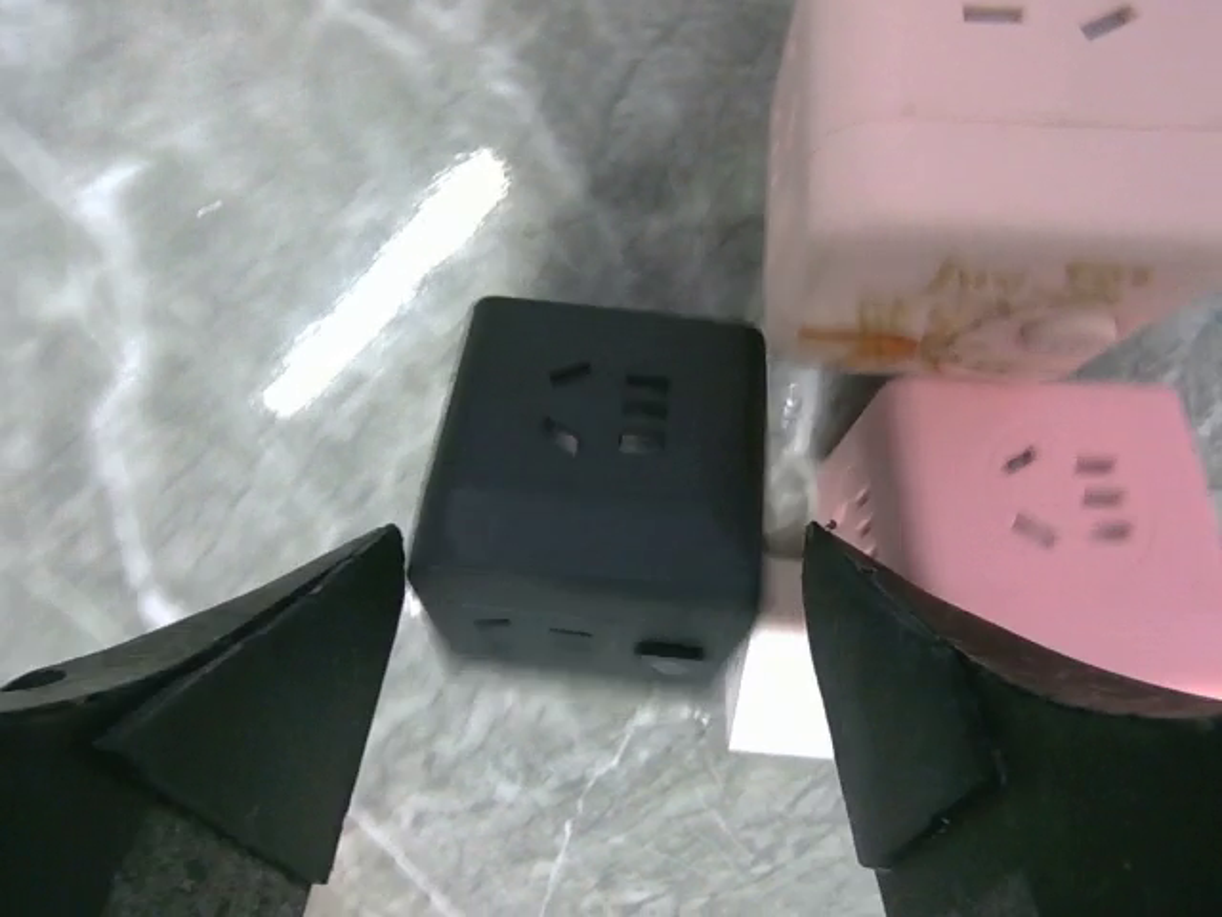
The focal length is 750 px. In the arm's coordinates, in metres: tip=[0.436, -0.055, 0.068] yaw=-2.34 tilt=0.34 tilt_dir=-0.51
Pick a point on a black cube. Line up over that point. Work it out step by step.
Black cube: pixel (594, 478)
Spot straight below the gripper: (598, 548)
Error right in the picture ≈ 0.001 m
Error up in the picture ≈ 0.023 m
Picture right, in the arm's axes = (cos(yaw), sin(yaw)) = (cos(-2.34), sin(-2.34)) = (-0.696, -0.718)
Picture up, in the arm's axes = (-sin(yaw), cos(yaw)) = (0.718, -0.696)
Move = error right * picture right + error up * picture up = 0.001 * (-0.696, -0.718) + 0.023 * (0.718, -0.696) = (0.016, -0.017) m
New position = tip + move = (0.436, -0.055) + (0.016, -0.017) = (0.452, -0.072) m
Distance to move = sqrt(0.016^2 + (-0.017)^2) = 0.023 m
Lined up to begin with (within 0.02 m)? 0.023 >= 0.02, so no
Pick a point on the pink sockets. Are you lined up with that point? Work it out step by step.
Pink sockets: pixel (1032, 533)
Spot straight below the gripper: (598, 548)
Error right in the picture ≈ 0.077 m
Error up in the picture ≈ 0.014 m
Picture right, in the arm's axes = (cos(yaw), sin(yaw)) = (cos(-2.34), sin(-2.34)) = (-0.696, -0.718)
Picture up, in the arm's axes = (-sin(yaw), cos(yaw)) = (0.718, -0.696)
Move = error right * picture right + error up * picture up = 0.077 * (-0.696, -0.718) + 0.014 * (0.718, -0.696) = (-0.044, -0.065) m
New position = tip + move = (0.436, -0.055) + (-0.044, -0.065) = (0.392, -0.120) m
Distance to move = sqrt((-0.044)^2 + (-0.065)^2) = 0.078 m
Lined up (within 0.02 m)? 0.078 >= 0.02, so no
